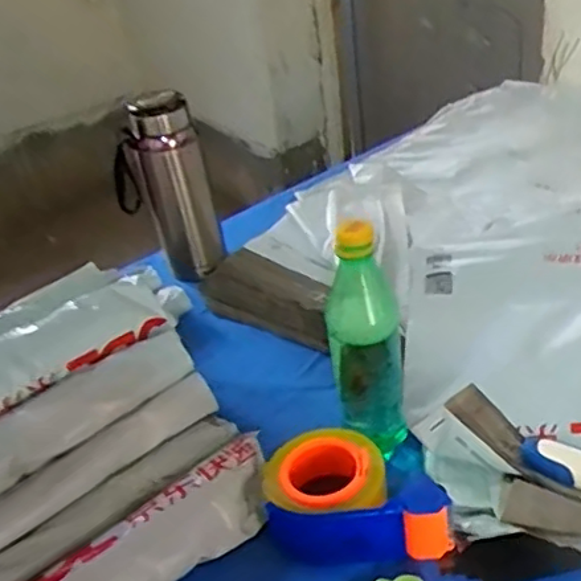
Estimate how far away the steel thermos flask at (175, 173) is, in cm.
94.9
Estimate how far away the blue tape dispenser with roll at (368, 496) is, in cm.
63.5
